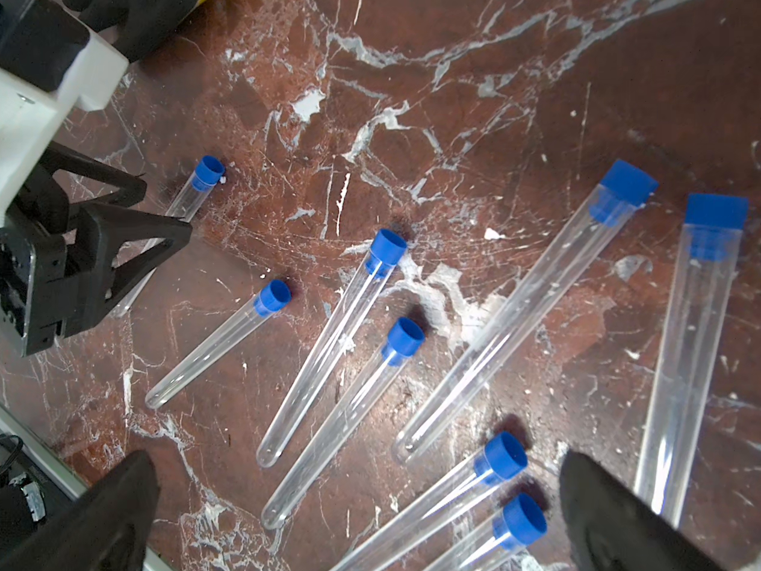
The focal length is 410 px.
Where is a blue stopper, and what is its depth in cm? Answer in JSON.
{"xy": [273, 298], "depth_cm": 23.1}
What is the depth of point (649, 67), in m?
0.148
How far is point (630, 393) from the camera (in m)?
0.159
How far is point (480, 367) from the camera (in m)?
0.180
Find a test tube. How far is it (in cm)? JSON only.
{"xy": [627, 185], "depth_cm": 14.3}
